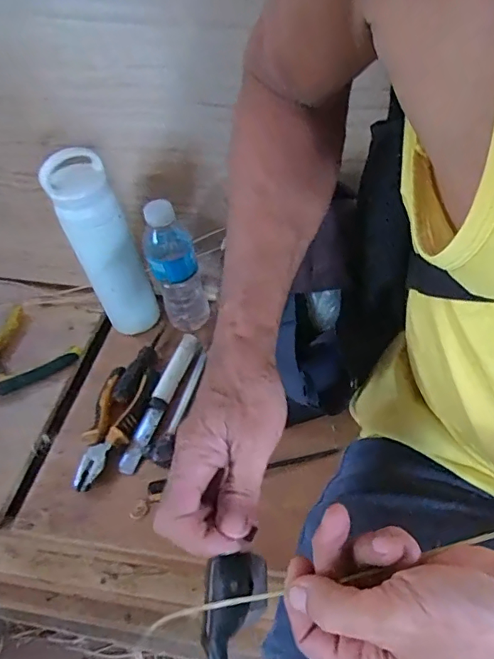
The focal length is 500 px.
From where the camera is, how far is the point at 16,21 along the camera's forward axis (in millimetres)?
601

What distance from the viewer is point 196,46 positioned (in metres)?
0.55

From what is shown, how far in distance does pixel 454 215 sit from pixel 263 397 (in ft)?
0.52

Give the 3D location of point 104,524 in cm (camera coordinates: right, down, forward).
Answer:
(-14.6, 20.7, 52.0)

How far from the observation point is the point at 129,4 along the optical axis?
54.4 cm

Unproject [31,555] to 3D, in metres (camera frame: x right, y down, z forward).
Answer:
(-0.240, 0.259, 0.566)

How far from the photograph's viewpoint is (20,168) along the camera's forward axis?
67.1cm

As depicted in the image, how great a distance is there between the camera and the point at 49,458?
0.58m

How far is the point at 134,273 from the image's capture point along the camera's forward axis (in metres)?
0.62

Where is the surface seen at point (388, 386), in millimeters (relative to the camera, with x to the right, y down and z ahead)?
(132, 54, 442)

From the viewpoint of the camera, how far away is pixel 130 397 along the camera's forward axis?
0.60 m

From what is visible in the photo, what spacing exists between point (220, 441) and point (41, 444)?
36.9cm

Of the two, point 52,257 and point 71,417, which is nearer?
point 71,417

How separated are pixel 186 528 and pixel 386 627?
4.81 inches

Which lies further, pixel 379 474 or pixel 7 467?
pixel 7 467

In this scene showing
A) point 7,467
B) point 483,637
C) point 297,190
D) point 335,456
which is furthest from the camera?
point 7,467

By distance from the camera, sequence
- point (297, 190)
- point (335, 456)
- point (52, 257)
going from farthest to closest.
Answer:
point (52, 257)
point (335, 456)
point (297, 190)

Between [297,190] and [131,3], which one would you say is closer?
[297,190]

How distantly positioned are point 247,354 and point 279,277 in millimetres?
64

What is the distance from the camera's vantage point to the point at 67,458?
57.3 cm

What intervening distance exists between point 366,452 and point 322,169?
0.24 metres

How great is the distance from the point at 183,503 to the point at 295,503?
0.797 feet

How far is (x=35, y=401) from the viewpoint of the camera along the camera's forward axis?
2.079 ft
